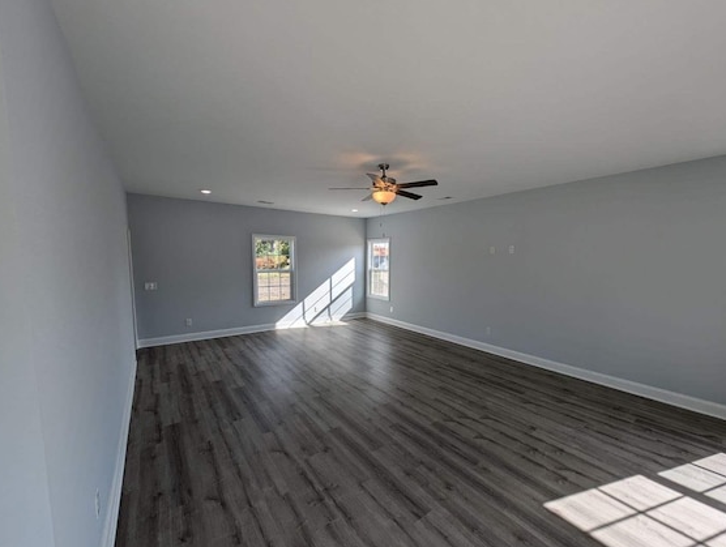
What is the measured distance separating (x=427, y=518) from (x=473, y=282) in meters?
4.38

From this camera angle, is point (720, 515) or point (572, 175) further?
point (572, 175)

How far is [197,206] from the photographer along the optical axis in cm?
620

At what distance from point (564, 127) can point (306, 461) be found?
337 cm

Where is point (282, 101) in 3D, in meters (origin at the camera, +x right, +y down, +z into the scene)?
(-0.54, -1.17, 2.31)

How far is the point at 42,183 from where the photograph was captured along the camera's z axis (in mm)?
1187

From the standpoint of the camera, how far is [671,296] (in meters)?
3.42

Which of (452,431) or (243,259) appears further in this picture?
(243,259)

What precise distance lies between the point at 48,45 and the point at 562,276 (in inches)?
204

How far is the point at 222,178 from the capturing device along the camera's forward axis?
442 centimetres

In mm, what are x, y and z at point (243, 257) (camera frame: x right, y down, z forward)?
(-2398, -294, 6723)

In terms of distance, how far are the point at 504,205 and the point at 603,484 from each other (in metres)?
4.07

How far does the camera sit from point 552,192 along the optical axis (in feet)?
15.0

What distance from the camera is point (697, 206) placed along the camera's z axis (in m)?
3.25

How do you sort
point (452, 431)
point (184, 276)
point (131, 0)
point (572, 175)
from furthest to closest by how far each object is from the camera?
point (184, 276) > point (572, 175) > point (452, 431) > point (131, 0)

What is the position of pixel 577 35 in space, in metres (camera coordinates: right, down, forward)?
(1.05, -1.15, 1.59)

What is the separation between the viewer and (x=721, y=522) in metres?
1.83

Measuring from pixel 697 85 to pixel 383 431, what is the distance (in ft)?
11.0

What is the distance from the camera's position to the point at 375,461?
250cm

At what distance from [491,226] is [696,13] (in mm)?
4096

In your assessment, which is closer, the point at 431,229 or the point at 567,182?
the point at 567,182

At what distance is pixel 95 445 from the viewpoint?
5.78 ft

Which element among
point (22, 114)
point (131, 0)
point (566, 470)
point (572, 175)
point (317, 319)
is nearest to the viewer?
point (22, 114)
